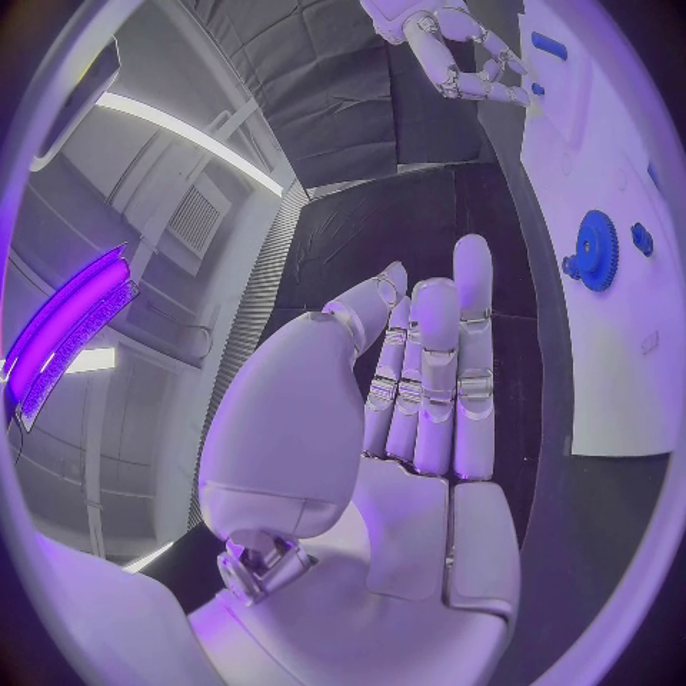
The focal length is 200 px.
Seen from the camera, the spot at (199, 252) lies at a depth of 1692 mm.
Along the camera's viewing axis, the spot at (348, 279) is 1168 mm out.
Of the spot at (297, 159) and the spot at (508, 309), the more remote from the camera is the spot at (297, 159).
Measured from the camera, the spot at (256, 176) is 1622 mm away.
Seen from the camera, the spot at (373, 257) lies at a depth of 1120 mm.
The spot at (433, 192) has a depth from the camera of 1035 mm.
